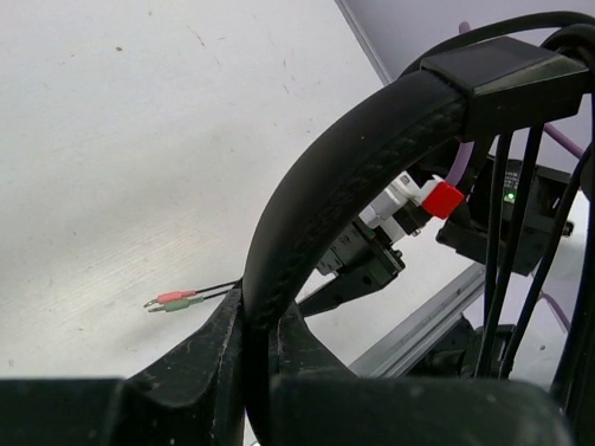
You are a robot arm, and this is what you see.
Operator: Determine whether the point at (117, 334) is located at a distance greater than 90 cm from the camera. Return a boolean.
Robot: false
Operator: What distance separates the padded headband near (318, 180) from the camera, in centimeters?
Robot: The padded headband near (318, 180) sits about 10.1 cm away.
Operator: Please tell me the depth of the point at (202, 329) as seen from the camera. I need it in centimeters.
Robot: Its depth is about 10.7 cm.
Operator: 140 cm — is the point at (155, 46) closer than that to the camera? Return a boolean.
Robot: true
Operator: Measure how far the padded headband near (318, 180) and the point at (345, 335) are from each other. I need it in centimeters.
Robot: ~52.5 cm
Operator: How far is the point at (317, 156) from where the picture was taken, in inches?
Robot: The depth is 4.1 in.
